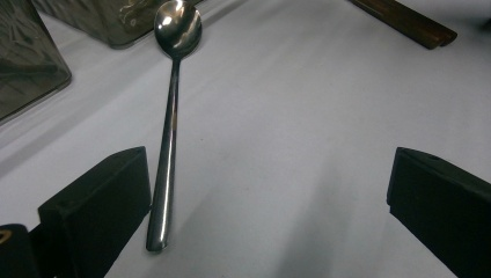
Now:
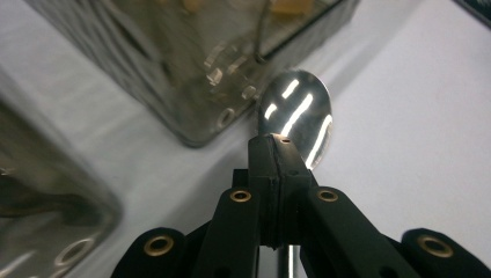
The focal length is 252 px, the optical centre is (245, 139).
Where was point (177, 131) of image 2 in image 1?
[107, 39]
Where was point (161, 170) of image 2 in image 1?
[97, 60]
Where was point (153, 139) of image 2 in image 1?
[92, 48]
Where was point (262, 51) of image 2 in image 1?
out of view
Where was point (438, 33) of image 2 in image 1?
out of view
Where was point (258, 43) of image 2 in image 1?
out of view
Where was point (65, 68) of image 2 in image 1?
hidden
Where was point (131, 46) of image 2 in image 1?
out of view
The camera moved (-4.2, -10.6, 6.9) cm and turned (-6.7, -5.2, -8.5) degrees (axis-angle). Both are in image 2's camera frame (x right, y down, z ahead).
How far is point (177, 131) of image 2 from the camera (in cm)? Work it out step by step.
In image 1: (107, 39)
Lens distortion: small
Corrected for the turn = (107, 39) rotated by (6.7, 5.2, 8.5) degrees = (147, -10)
Shift in y = -10 - 131 = -141 px
Pixels from centre = -10 - 139 = -149 px
Depth = (focal length * move down - pixels from centre * move ahead) / shift = (252 * (-10.6) - (-149) * 6.9) / (-141) = (-2671.2 - (-1028.1)) / (-141) = -1643.1 / (-141) = 11.7 cm
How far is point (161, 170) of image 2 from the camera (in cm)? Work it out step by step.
In image 1: (97, 60)
Lens distortion: small
Corrected for the turn = (97, 60) rotated by (6.7, 5.2, 8.5) degrees = (135, 11)
Shift in y = 11 - 170 = -159 px
Pixels from centre = 11 - 139 = -128 px
Depth = (focal length * move down - pixels from centre * move ahead) / shift = (252 * (-10.6) - (-128) * 6.9) / (-159) = (-2671.2 - (-883.2)) / (-159) = -1788 / (-159) = 11.2 cm
